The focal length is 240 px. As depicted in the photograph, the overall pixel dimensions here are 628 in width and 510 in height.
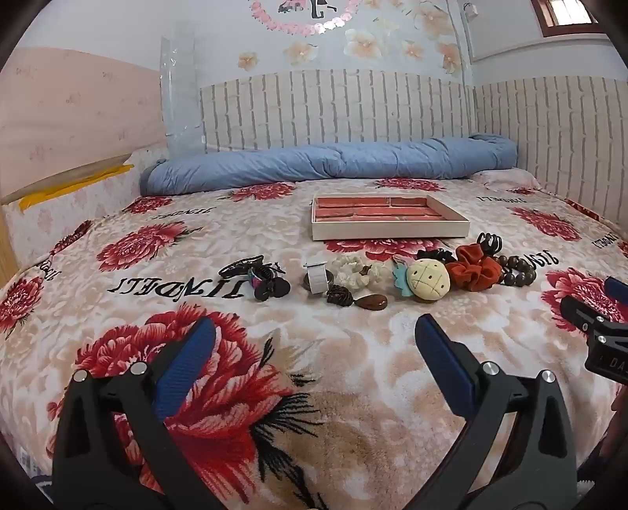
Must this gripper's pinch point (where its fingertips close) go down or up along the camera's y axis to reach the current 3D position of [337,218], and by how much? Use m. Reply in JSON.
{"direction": "up", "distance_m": 0.108}

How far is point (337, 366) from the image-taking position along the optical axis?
19.5 centimetres

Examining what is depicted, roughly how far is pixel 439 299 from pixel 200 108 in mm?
1594

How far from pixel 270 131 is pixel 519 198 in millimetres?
1369

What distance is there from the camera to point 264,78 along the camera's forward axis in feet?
3.83

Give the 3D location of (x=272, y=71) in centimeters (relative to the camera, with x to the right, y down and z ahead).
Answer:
(-25.0, -106.5, 115.1)

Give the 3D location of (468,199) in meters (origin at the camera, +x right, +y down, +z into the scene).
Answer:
(0.519, -0.169, 0.685)

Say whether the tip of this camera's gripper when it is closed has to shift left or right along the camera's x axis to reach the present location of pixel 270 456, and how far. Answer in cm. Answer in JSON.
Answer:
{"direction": "left", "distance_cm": 2.9}

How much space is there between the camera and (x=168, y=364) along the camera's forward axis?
0.07m

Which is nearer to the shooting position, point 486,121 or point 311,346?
point 311,346

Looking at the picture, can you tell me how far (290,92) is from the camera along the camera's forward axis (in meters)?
1.22

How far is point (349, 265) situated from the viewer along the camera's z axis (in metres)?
0.34

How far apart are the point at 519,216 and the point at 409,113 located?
105.7 centimetres

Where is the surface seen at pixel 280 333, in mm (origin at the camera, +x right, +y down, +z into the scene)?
(-35, 87, 242)

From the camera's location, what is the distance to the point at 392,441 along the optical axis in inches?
4.74

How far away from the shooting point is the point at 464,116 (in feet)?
4.11

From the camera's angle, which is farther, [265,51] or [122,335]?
[265,51]

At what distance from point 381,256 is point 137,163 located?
1252mm

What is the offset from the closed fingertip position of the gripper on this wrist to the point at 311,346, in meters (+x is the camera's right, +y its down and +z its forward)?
(-0.003, 0.059, 0.091)

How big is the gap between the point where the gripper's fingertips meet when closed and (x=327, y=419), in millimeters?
91

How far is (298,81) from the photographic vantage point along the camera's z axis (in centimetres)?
118.7

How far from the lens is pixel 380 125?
4.320 ft

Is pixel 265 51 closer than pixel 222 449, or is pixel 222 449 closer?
pixel 222 449

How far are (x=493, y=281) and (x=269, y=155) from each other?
3.331ft

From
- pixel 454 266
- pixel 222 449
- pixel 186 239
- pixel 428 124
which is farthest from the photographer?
pixel 428 124

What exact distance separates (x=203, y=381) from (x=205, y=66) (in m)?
1.68

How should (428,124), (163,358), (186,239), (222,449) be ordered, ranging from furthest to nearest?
1. (428,124)
2. (186,239)
3. (222,449)
4. (163,358)
